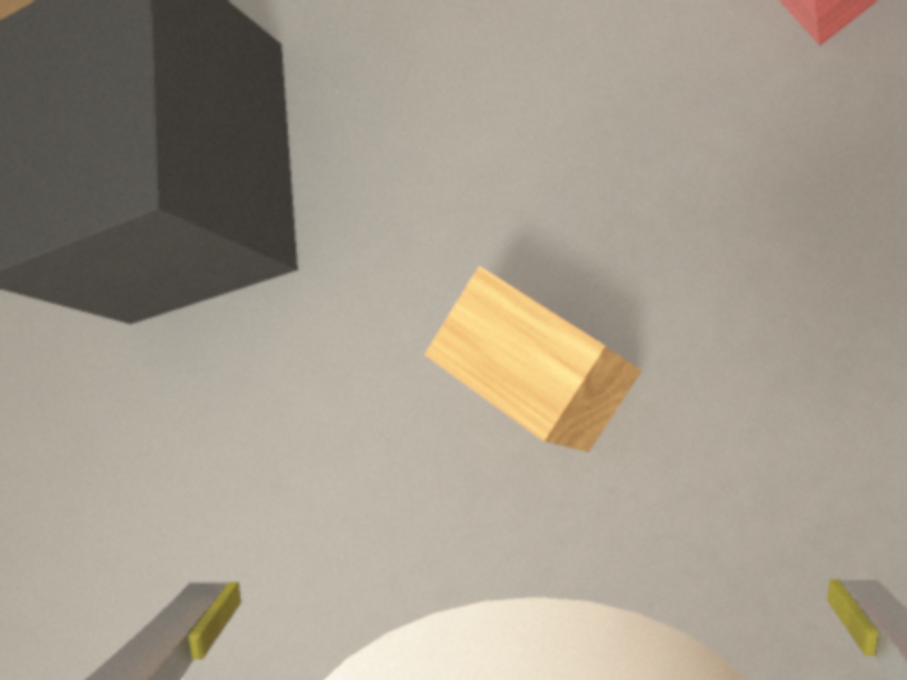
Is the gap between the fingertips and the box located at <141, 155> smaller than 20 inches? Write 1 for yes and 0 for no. 1
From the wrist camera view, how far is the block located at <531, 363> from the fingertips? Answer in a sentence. From the fingertips, the distance to the block located at <531, 363> comes to 6.8 inches.
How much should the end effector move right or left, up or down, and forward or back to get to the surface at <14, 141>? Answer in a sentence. For the jaws to reach the surface at <14, 141>, they need to travel 10.1 inches to the left, 3.4 inches up and 11.3 inches forward.
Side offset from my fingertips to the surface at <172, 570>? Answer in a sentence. Centering the tool tip on the surface at <172, 570> calls for a sideways translation of 7.9 inches to the left.
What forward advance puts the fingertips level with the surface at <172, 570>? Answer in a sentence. To be level with the surface at <172, 570>, the gripper must still advance 10.4 inches.
